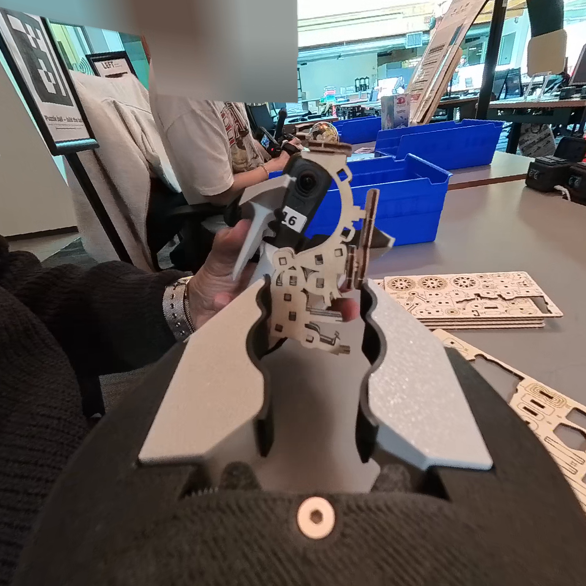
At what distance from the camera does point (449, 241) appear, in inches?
Roughly 18.6 in from the viewpoint.
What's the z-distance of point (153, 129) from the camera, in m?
The depth is 1.188 m.
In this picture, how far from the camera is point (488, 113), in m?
It's 2.649 m away.
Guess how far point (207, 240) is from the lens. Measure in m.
1.104 m from the camera.
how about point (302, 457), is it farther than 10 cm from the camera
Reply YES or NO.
YES
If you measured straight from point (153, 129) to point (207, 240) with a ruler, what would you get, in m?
0.468 m or so.
